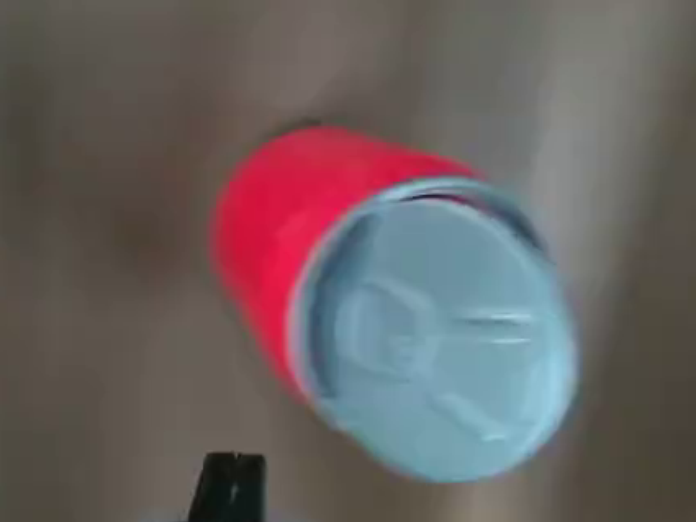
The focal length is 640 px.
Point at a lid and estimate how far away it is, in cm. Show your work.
Pixel: (438, 339)
Edges: (429, 200), (446, 480)
Size in pixels = √((446 − 429)² + (480 − 200)²) = 281 px
Actual size ≈ 16.6 cm
Distance from the camera = focal length × actual size / size in pixels = 640 × 16.6 / 281 = 37.8 cm
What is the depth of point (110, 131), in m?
0.48
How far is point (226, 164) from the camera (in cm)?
51.5
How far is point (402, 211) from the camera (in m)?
0.35
